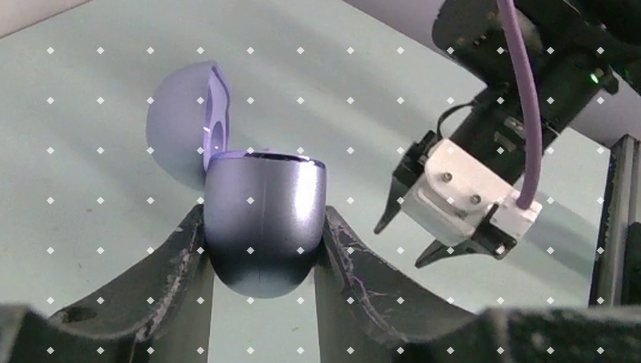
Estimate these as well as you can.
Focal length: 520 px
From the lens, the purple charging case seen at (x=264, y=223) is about 11 centimeters away.
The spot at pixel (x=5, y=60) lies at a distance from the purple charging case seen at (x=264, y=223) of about 56 centimeters.
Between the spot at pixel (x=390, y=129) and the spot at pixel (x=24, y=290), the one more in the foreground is the spot at pixel (x=24, y=290).
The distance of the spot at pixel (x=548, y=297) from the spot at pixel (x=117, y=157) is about 47 centimeters.
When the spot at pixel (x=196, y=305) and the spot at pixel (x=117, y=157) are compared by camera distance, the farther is the spot at pixel (x=117, y=157).
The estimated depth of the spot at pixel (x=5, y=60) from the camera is 53 centimeters.
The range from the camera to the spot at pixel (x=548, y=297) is 57 centimeters.
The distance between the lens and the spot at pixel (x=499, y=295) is 55 centimeters.
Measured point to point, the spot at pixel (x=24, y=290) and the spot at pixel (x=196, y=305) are 38 centimeters apart.
